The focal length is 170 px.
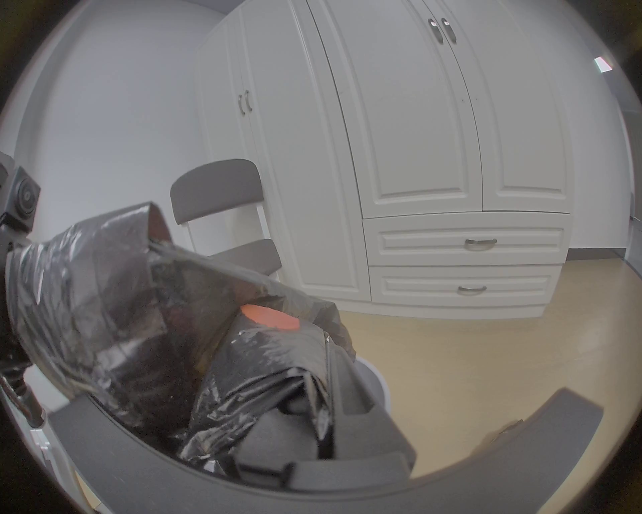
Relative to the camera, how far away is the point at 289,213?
0.72 metres

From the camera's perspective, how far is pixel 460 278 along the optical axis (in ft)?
1.70

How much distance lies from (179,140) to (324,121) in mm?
932

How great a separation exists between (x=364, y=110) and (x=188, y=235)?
0.80 meters

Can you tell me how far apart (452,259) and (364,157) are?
1.472 feet

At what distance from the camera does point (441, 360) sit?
1.499 ft

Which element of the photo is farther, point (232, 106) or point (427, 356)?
point (232, 106)

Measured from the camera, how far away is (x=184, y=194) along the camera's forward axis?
556 millimetres

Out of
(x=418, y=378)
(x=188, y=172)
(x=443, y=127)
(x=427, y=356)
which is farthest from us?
(x=188, y=172)

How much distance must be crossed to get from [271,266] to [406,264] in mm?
470

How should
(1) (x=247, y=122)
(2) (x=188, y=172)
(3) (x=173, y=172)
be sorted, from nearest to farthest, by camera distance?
1. (2) (x=188, y=172)
2. (1) (x=247, y=122)
3. (3) (x=173, y=172)

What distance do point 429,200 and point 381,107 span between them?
325 mm

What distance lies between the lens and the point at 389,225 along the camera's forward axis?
0.56 metres

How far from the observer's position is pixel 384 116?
42.0 cm

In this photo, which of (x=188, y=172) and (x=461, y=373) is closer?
(x=461, y=373)

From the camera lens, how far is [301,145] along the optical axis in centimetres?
57.0

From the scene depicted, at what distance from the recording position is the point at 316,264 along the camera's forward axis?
2.542ft

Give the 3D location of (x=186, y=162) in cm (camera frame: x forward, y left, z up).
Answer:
(81.4, 82.8, 58.2)

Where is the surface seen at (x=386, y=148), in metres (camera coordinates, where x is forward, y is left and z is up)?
(0.463, -0.201, 0.335)

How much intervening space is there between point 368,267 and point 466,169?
475 millimetres

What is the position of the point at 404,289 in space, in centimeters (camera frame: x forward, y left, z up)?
(63.8, -32.8, -12.5)

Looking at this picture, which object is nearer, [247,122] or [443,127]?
[443,127]

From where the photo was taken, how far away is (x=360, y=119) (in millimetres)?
451
